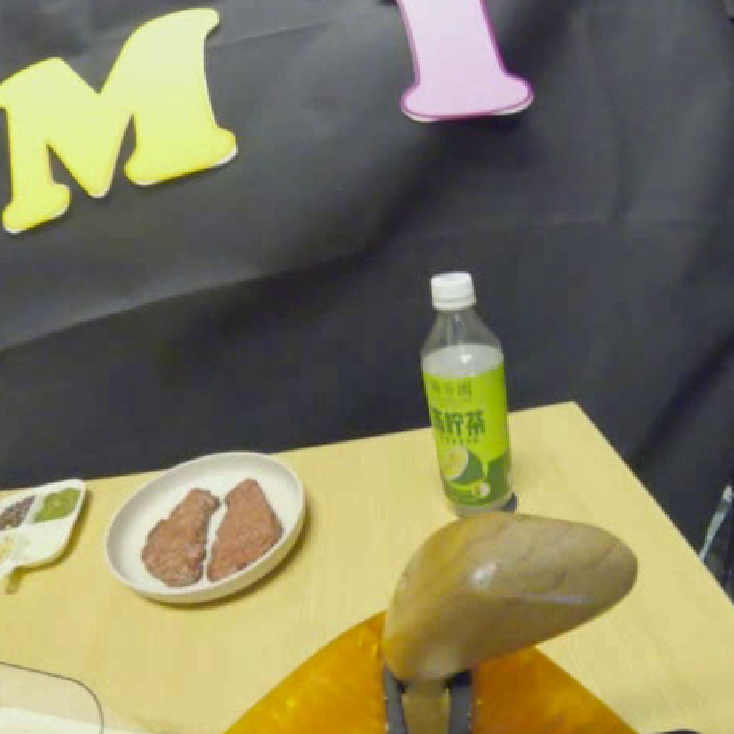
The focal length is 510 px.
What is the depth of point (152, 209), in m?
0.55
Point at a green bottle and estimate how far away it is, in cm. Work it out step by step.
Location: (460, 350)
Edge pixels: (427, 397), (504, 388)
Size in the image = √((504 − 427)² + (397 − 388)²) = 78 px
Physical size ≈ 5.6 cm
Distance from the camera = focal length × physical size ÷ size in the image = 510 × 5.6 ÷ 78 = 36.6 cm
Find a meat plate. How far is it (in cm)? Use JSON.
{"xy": [213, 473], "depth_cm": 50.9}
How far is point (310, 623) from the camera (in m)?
0.34
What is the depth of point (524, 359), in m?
0.69
